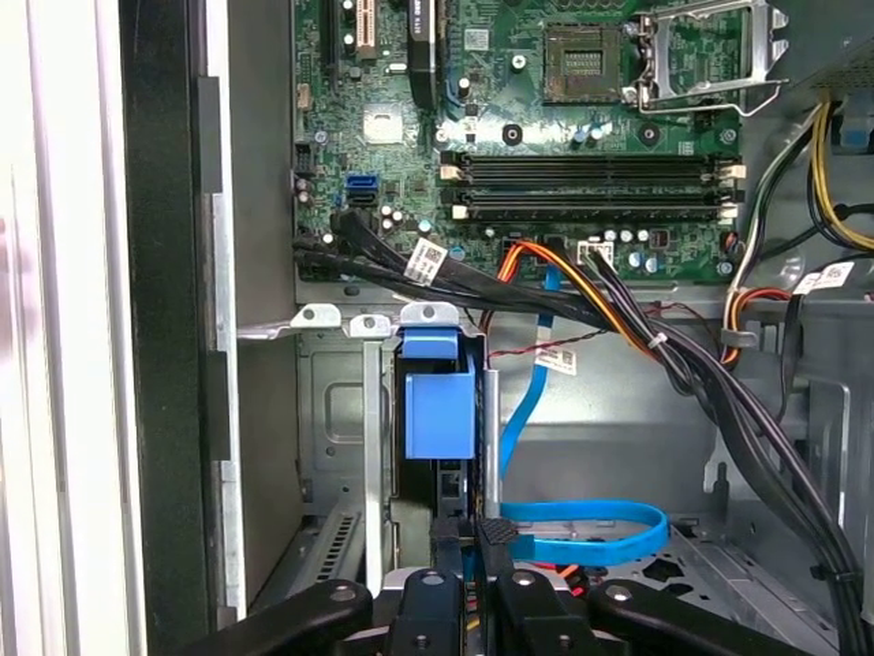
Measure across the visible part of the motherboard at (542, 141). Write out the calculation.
Physical size ≈ 24.4 cm
Edges: (295, 141), (739, 141)
Size in pixels = 739 - 295 = 444 px
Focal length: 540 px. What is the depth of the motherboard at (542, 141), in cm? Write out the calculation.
Distance = focal length * physical size / size in pixels = 540 * 24.4 / 444 = 29.7 cm
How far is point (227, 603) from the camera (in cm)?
16.0
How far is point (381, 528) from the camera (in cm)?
17.3
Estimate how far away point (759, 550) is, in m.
0.286
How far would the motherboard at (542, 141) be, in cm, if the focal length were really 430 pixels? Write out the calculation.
Distance = focal length * physical size / size in pixels = 430 * 24.4 / 444 = 23.6 cm
